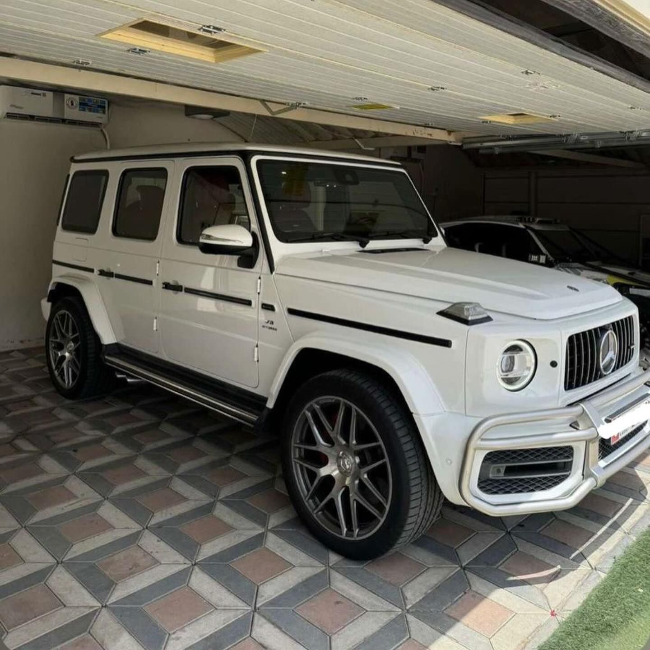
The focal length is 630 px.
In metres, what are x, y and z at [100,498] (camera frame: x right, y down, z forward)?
(-1.27, 0.98, 3.59)

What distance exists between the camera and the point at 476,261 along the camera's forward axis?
366cm

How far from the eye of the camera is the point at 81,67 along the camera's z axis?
3.74m

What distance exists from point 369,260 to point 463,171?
33.8ft

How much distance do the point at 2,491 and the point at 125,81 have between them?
2664 mm

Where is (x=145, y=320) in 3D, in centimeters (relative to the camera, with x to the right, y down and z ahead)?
(-125, -3, 439)

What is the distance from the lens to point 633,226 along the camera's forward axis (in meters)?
12.4

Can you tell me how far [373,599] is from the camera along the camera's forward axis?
8.96ft

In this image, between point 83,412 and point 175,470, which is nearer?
point 175,470

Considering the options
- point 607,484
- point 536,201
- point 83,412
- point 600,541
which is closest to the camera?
point 600,541

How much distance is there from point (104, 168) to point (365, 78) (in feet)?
7.53

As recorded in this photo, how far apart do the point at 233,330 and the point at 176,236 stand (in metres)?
0.87

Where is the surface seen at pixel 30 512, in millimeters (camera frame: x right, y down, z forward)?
(-1591, 1011, 3418)

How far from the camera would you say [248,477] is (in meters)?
3.89

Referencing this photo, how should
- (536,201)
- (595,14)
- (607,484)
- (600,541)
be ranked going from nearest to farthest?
(595,14) < (600,541) < (607,484) < (536,201)

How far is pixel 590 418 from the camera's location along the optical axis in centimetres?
266

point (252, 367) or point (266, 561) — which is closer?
point (266, 561)

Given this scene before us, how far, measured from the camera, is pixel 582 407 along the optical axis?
268cm

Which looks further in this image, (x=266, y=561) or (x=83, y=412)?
(x=83, y=412)

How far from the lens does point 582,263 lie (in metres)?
7.52

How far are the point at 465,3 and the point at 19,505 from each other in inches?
131

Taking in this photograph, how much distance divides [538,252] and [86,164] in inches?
202

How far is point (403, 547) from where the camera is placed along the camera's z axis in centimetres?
290
